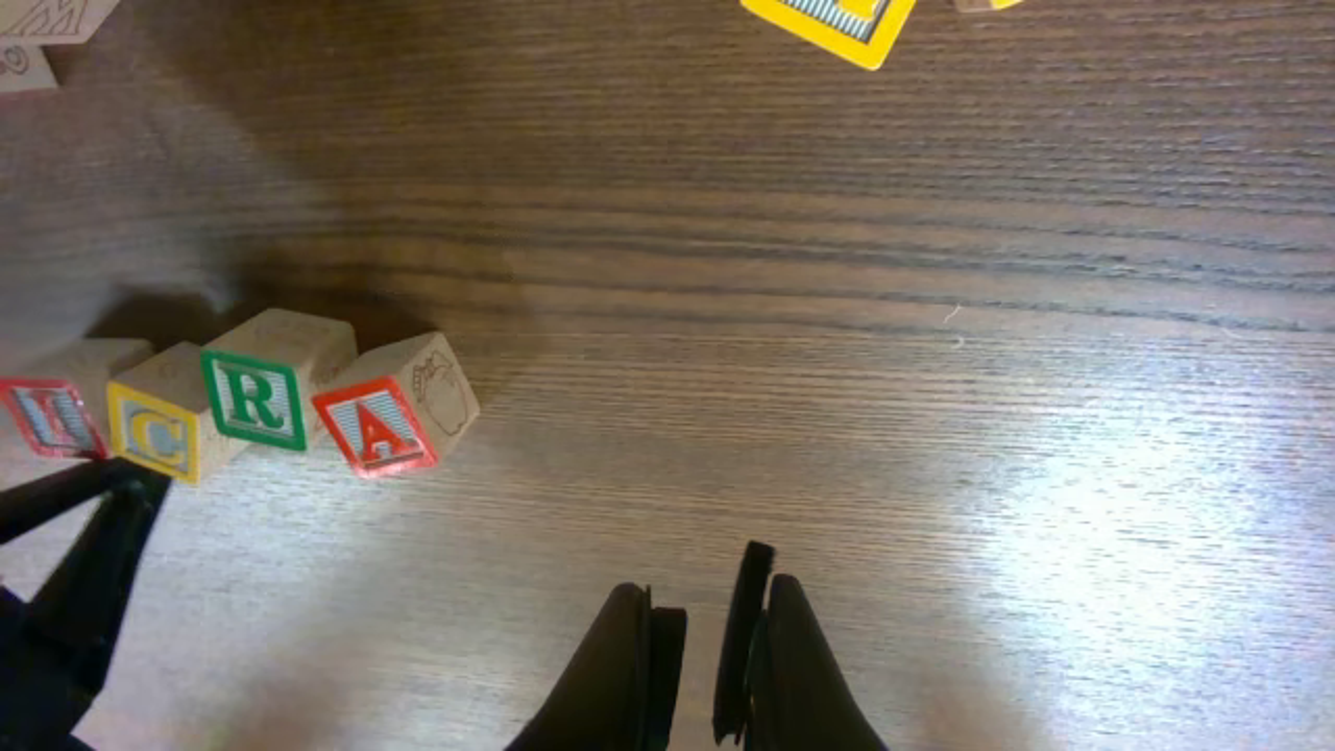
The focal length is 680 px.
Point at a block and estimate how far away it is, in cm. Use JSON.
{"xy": [397, 407], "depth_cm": 18.9}
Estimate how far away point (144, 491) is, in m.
0.228
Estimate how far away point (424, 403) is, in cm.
19.4
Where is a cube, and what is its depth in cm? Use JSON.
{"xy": [280, 355], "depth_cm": 19.3}
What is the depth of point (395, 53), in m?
0.175
